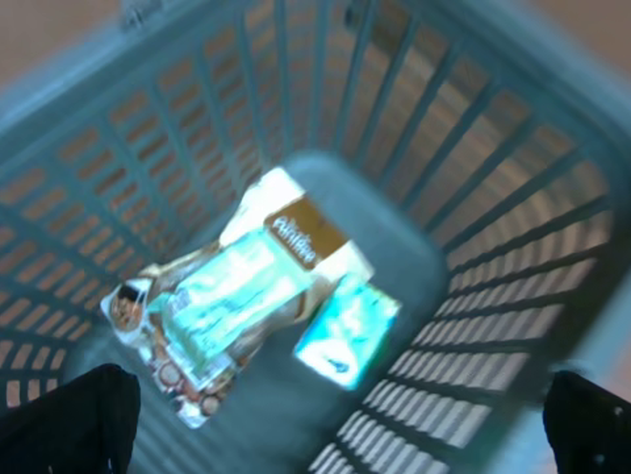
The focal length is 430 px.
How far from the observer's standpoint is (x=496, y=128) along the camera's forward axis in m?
0.30

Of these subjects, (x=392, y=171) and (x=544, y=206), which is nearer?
(x=544, y=206)

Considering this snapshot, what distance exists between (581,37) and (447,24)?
0.764 feet

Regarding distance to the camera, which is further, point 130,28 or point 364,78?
point 364,78

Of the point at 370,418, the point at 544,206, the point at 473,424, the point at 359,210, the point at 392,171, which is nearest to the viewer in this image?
the point at 473,424

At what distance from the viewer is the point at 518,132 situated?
28.4cm

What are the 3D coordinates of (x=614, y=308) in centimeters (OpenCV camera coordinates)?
(14.0, 3.4, 19.2)

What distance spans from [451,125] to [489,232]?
10.2 centimetres

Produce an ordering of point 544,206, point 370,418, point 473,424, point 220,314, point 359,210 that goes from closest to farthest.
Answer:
1. point 473,424
2. point 544,206
3. point 370,418
4. point 220,314
5. point 359,210

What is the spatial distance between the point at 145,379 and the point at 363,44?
35.1cm

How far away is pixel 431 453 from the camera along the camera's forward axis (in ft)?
0.74

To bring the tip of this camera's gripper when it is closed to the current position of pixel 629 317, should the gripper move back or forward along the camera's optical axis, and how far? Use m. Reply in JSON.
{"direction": "forward", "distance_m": 0.095}

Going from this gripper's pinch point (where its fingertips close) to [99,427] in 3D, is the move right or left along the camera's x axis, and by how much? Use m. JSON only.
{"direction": "left", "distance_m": 0.047}

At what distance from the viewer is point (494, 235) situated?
14.16 inches

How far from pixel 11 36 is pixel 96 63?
265 mm

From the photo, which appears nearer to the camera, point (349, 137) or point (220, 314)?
point (220, 314)

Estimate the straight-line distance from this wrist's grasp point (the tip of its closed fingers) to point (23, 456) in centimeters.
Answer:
5.6

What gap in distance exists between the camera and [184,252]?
16.93 inches

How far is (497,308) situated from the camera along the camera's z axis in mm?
302

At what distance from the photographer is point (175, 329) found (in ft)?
1.24

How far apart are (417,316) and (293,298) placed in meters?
0.13

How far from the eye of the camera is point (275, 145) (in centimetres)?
42.9

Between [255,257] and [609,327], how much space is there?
28.2cm

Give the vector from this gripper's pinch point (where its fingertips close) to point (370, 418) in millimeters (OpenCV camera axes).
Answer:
(41, 115, 253)

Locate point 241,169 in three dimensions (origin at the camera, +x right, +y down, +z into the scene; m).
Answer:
(-0.070, -0.065, 0.413)

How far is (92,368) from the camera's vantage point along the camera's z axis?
1.332 feet

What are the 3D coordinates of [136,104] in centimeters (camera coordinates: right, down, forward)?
(-10.7, -7.9, 26.0)
